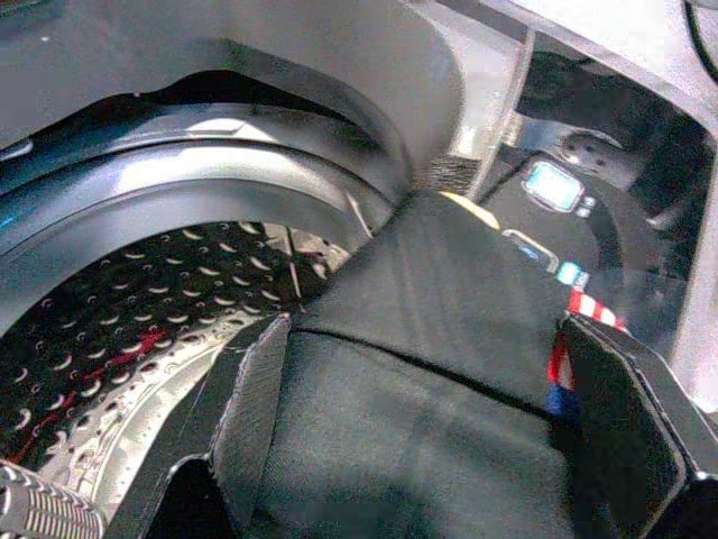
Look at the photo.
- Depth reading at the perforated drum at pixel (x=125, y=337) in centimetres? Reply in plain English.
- The distance between the lens and the perforated drum at pixel (x=125, y=337) is 52.8 centimetres.
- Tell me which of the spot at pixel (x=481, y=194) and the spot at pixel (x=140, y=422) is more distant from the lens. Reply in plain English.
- Of the spot at pixel (x=481, y=194) and the spot at pixel (x=140, y=422), the one sitting further away is the spot at pixel (x=140, y=422).
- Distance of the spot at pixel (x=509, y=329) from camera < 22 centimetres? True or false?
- true
